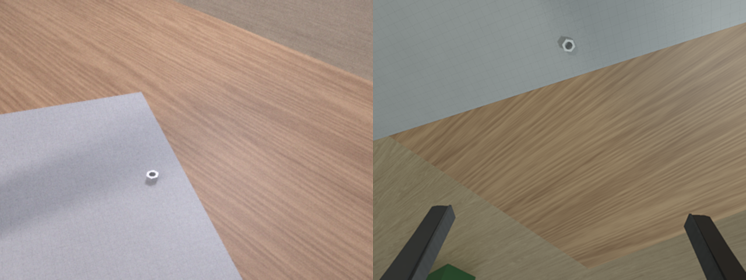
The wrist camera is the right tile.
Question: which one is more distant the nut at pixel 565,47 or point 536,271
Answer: point 536,271

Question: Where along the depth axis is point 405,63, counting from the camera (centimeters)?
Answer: about 31.2 cm

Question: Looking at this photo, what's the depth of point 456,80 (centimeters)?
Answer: about 32.1 cm

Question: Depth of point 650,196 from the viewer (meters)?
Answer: about 0.433 m

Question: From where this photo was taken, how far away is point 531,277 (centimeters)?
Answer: about 247.9 cm

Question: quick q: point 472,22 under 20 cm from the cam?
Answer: no

